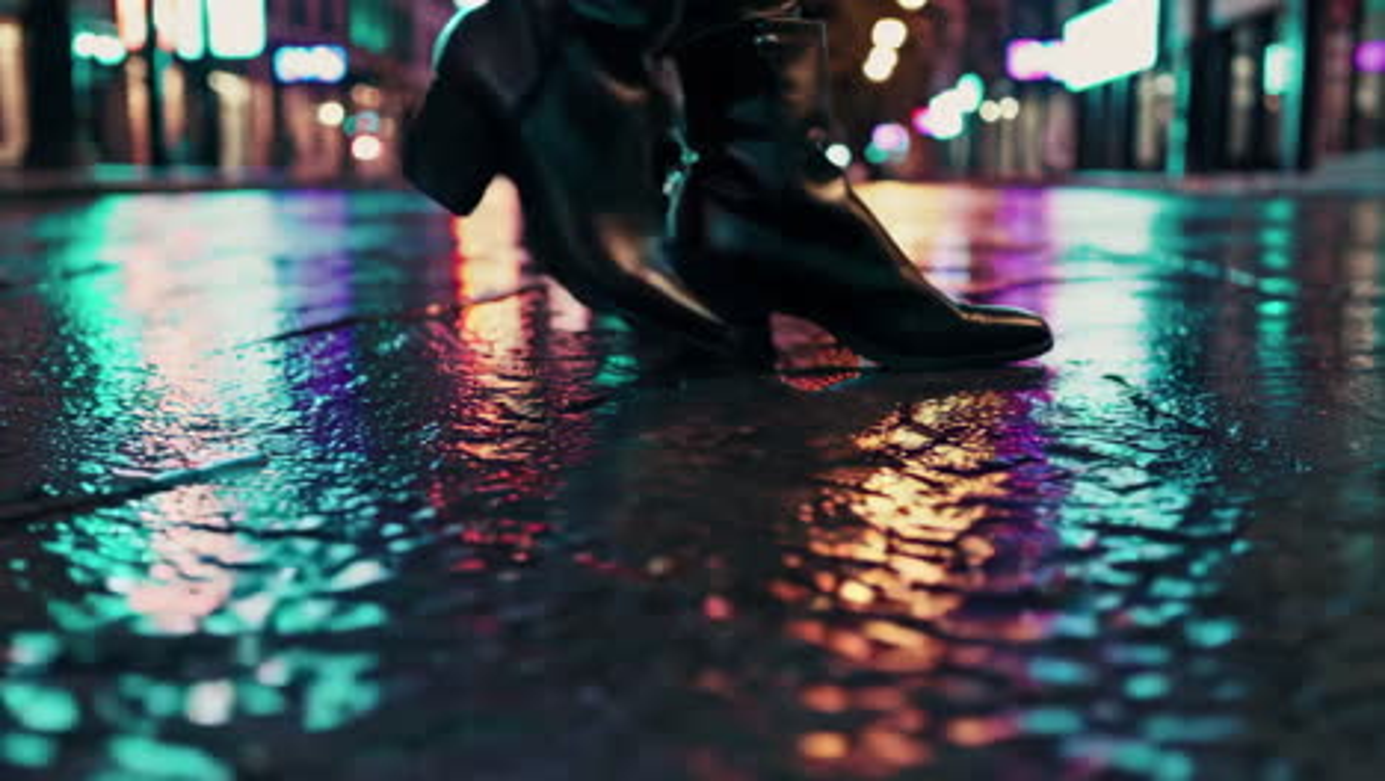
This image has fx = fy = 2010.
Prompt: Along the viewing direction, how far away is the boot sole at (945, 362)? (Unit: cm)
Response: I'd say 138.2 centimetres.

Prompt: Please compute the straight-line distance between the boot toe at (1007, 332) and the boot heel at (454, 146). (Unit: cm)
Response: roughly 40.4 centimetres

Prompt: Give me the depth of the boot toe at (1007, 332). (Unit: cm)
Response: Depth: 138.7 centimetres.

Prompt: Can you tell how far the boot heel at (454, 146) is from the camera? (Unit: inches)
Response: Around 54.8 inches.

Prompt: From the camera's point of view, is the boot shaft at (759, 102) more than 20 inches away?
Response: Yep

